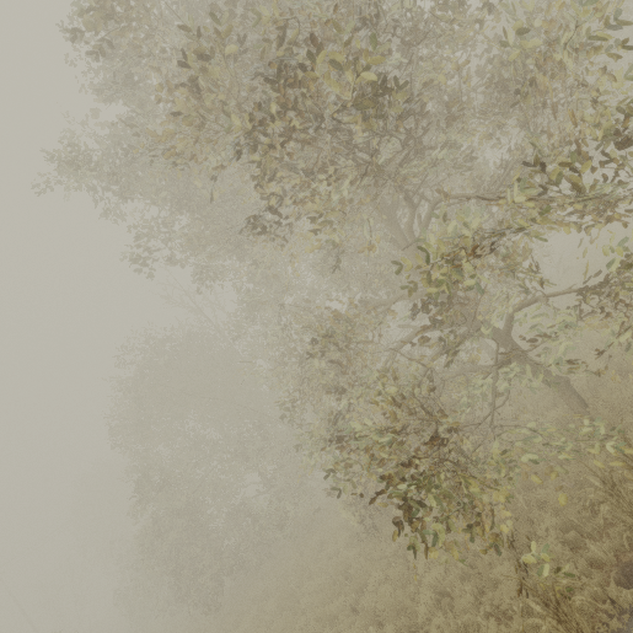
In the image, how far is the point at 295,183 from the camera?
520 cm

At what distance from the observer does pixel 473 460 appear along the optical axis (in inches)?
293

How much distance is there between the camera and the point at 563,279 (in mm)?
18842

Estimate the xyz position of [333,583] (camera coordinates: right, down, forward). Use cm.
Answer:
(54, 824, 1257)

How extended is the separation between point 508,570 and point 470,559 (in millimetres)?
1439

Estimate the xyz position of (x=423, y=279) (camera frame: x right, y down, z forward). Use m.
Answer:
(1.33, -0.48, 4.87)

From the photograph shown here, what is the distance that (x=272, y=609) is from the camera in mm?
13970

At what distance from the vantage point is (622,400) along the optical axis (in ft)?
27.3

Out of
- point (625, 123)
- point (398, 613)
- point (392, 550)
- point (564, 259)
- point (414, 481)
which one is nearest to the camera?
point (625, 123)

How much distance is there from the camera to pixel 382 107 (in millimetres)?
4138

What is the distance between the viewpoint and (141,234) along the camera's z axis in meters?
9.31

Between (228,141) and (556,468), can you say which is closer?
(556,468)

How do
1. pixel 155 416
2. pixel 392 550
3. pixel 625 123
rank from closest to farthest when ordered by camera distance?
pixel 625 123, pixel 392 550, pixel 155 416

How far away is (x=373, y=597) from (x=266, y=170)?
10196mm

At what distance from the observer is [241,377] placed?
17.9 metres

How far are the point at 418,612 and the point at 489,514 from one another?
4794 millimetres

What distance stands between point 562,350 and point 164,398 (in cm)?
1773

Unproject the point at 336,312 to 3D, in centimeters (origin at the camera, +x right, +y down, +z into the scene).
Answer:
(35, -9, 709)

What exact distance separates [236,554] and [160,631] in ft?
37.3

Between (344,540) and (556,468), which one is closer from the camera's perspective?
(556,468)

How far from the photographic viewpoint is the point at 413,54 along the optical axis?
518 centimetres

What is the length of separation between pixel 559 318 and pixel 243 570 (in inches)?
778

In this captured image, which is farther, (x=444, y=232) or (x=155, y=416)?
(x=155, y=416)
